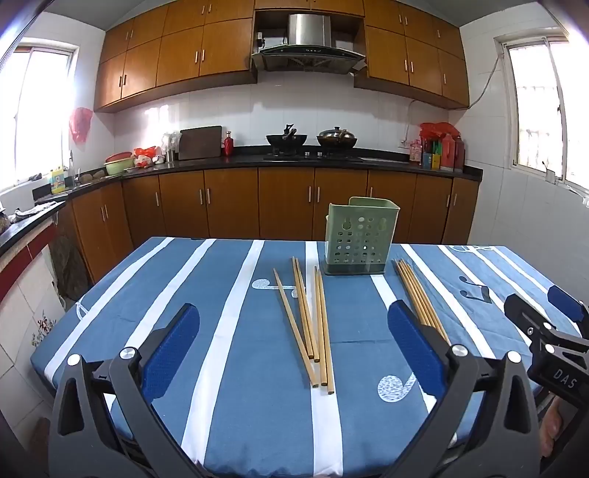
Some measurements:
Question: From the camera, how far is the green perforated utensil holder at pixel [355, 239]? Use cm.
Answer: About 40.6 centimeters

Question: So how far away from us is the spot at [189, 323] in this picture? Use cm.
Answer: About 9.2 centimeters

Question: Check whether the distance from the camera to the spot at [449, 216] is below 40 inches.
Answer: No

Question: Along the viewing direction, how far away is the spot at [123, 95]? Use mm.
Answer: About 1253 millimeters

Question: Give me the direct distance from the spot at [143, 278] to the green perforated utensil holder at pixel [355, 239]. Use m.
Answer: About 0.428 meters

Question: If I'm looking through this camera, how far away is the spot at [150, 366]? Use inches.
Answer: About 2.2 inches

